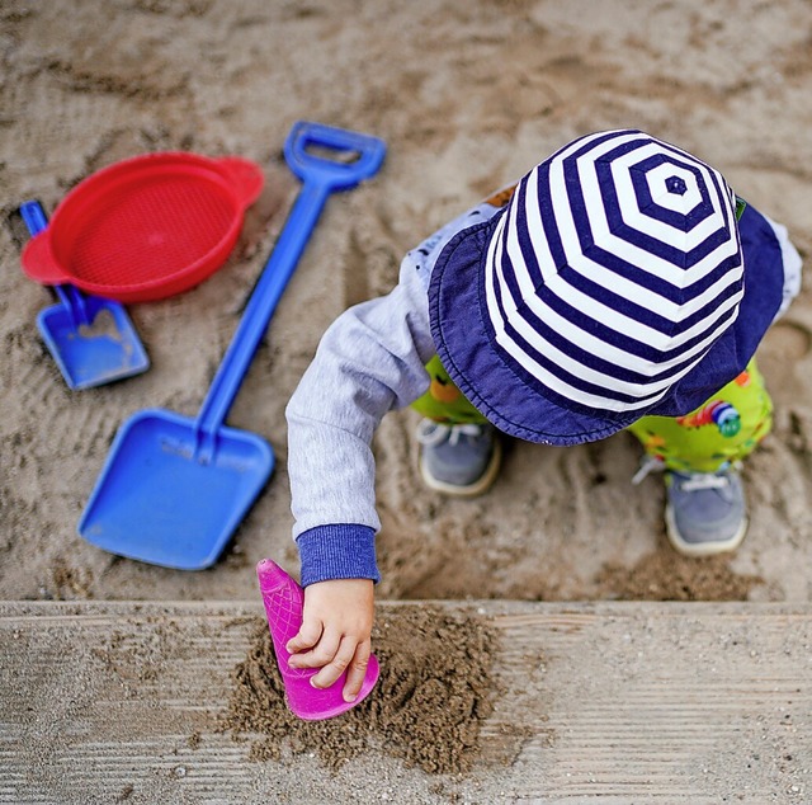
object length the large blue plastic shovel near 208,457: 0.49 metres
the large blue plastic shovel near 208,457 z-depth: 1.32 metres
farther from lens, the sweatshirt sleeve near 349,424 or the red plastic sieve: The red plastic sieve
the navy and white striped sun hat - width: 0.26 metres
